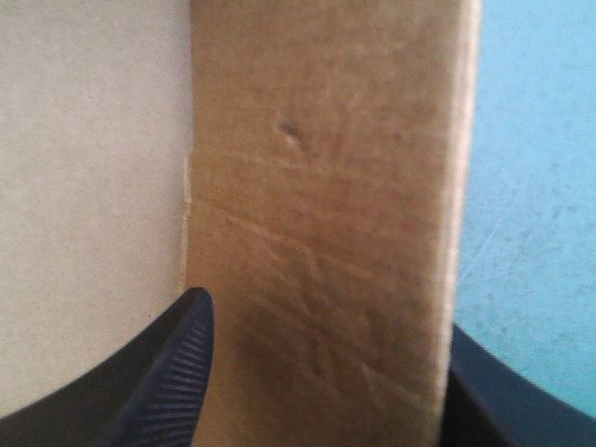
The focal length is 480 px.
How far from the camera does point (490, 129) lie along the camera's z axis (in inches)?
6.71

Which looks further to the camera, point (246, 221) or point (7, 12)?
point (7, 12)

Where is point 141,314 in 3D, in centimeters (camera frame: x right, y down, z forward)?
(-5.9, 3.4, 18.4)

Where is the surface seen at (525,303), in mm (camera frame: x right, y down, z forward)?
(85, 29, 182)

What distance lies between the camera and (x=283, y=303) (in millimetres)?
117

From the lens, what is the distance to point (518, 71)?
0.167 m

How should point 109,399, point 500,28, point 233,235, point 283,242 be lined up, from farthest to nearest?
point 500,28 > point 233,235 > point 283,242 > point 109,399

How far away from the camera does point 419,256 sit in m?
0.081

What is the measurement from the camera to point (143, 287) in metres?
0.182

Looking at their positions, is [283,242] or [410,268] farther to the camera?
[283,242]

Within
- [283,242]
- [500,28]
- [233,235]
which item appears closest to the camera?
[283,242]

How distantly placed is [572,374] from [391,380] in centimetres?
13.4

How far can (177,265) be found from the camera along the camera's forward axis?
18.0cm

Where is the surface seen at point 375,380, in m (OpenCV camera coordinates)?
(0.015, 0.029, 0.092)

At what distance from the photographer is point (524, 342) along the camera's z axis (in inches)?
7.28

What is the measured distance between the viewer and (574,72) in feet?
0.546

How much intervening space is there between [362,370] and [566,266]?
122 mm

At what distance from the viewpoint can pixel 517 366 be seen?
0.186 metres

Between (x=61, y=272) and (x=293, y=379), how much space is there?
0.110 m

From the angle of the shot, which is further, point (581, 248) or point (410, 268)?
point (581, 248)

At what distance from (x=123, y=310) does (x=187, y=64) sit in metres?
0.094

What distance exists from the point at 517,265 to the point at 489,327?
0.026m

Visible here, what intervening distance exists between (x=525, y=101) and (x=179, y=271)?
0.457 feet
